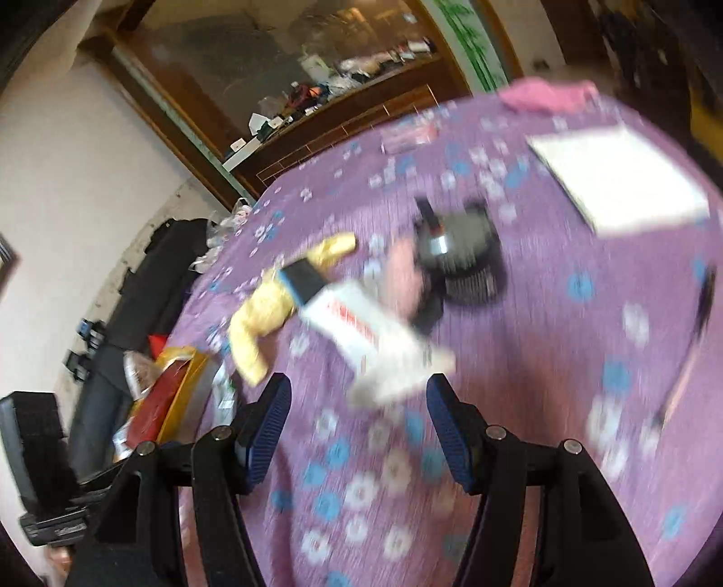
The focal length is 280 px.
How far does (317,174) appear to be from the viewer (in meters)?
0.559

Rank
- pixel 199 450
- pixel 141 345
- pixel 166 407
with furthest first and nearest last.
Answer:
pixel 141 345 > pixel 166 407 > pixel 199 450

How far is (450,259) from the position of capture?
16.5 cm

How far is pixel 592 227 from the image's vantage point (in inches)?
6.44

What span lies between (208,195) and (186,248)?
1.884 ft

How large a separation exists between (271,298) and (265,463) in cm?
22.9

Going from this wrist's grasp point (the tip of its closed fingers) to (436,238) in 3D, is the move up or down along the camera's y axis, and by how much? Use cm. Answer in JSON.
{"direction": "up", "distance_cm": 8.1}

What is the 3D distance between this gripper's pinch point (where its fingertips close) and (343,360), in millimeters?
100

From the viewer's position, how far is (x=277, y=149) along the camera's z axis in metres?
1.137

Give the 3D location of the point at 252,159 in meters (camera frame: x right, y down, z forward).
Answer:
(-0.544, -0.753, 1.213)

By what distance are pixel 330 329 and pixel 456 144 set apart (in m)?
0.344

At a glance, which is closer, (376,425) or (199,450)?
(199,450)

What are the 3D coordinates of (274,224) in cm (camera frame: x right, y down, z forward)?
(-16.5, -15.9, 51.1)

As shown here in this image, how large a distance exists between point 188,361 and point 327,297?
0.224m

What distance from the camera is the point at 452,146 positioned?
1.162 ft

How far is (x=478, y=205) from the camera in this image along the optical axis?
176mm

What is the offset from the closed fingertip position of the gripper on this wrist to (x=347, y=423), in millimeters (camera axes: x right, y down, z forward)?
(-9, 49, 62)

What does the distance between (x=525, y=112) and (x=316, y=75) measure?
106.1cm

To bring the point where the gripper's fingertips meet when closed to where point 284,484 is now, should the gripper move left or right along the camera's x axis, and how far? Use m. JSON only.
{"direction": "left", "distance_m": 0.059}

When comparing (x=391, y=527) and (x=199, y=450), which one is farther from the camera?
(x=391, y=527)

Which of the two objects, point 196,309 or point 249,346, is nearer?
point 249,346

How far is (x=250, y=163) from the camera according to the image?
1239 millimetres

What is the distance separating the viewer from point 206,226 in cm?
134.8

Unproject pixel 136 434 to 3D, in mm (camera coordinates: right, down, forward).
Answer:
(-266, 154, 227)

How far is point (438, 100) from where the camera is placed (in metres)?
0.831

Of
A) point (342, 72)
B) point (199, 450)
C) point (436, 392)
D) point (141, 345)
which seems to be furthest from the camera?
point (141, 345)

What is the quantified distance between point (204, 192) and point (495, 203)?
1.897 m
